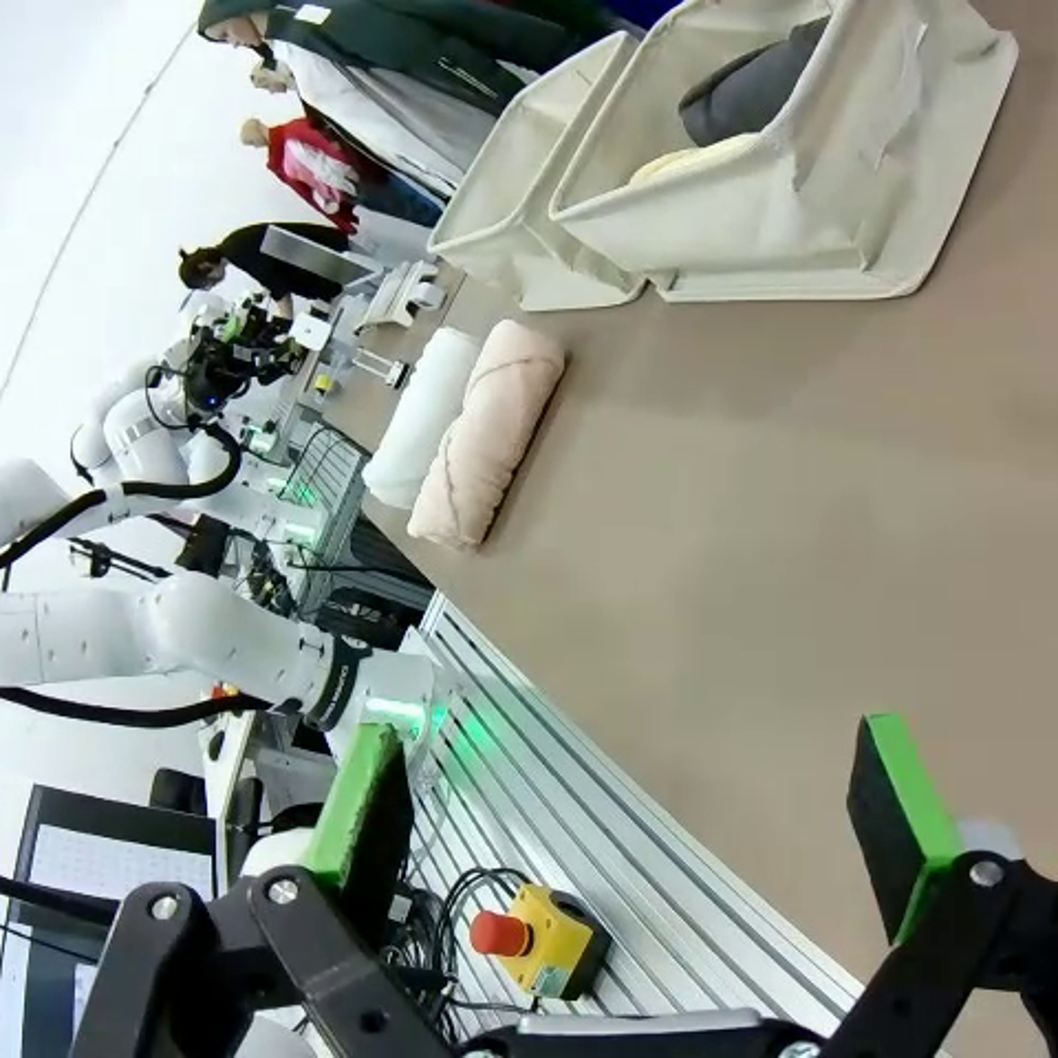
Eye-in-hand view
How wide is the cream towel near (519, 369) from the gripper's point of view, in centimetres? 7.3 cm.
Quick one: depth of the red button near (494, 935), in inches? 23.4 in.
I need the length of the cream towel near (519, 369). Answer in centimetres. 20.6 cm.
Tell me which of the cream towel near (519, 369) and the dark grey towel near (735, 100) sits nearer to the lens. The dark grey towel.
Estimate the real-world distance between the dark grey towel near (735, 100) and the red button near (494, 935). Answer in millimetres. 666 mm.
